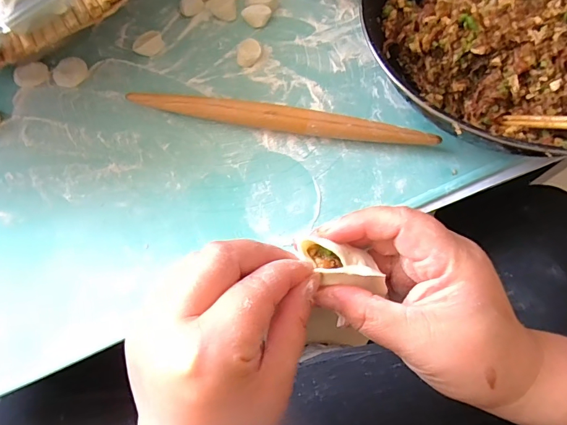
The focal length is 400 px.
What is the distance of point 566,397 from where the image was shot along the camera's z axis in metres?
0.19

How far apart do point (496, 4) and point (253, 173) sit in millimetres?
288

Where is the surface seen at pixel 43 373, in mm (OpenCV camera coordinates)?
(-214, 144, 361)

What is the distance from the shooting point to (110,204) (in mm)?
410

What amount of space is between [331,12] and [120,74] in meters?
0.26

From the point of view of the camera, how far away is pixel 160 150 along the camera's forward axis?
431 millimetres

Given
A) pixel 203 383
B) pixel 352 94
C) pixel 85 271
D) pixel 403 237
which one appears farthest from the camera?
pixel 352 94

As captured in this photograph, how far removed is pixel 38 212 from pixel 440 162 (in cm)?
41.4

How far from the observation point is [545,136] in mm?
386

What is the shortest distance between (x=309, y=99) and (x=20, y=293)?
0.35 metres

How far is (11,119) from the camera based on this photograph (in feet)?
1.47

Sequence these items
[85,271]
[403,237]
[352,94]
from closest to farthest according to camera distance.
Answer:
[403,237] < [85,271] < [352,94]

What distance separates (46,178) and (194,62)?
0.21m

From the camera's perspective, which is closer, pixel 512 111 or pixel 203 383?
pixel 203 383

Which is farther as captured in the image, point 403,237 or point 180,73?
point 180,73

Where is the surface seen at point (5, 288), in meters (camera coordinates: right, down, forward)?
(-0.262, 0.071, 0.381)

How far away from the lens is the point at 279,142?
1.415ft

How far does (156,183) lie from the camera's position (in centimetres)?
41.7

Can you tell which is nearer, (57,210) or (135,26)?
(57,210)

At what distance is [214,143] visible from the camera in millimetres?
430

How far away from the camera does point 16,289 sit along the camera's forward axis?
38.2 centimetres

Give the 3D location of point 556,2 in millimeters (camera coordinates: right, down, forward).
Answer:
(257, -198, 381)

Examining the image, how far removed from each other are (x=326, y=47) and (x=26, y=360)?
1.454 feet
